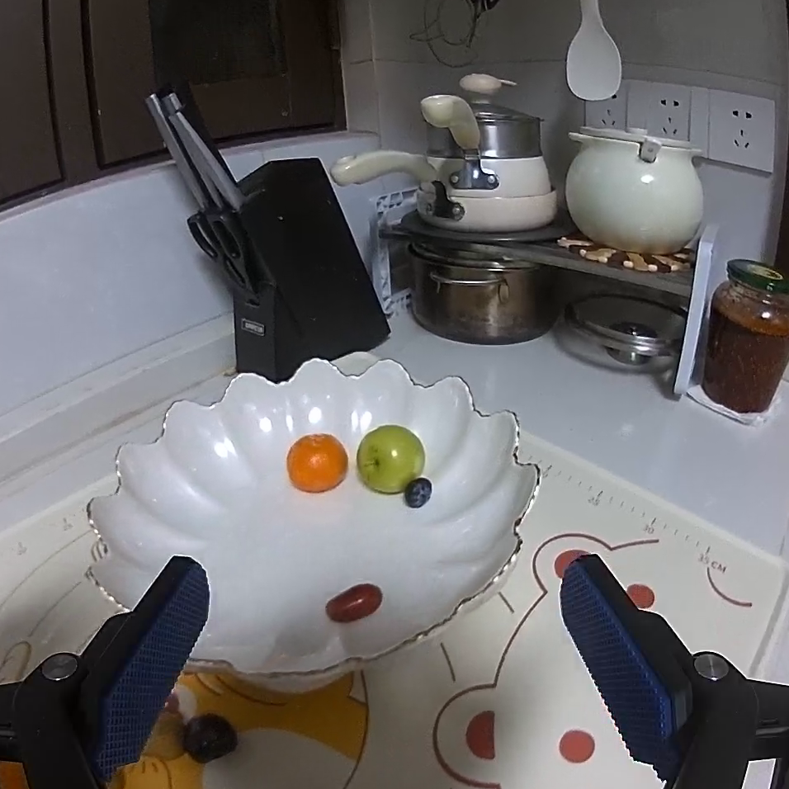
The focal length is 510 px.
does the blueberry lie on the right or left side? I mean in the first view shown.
Left.

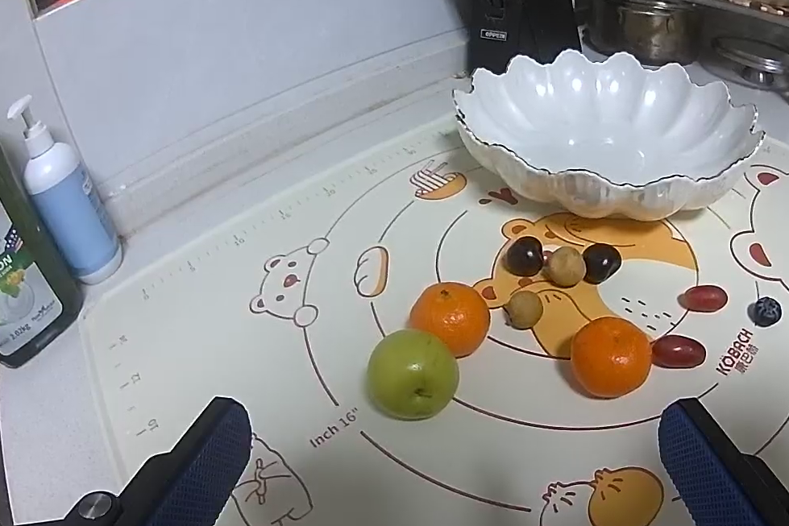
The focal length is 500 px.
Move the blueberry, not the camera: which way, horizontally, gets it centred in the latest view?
Left.

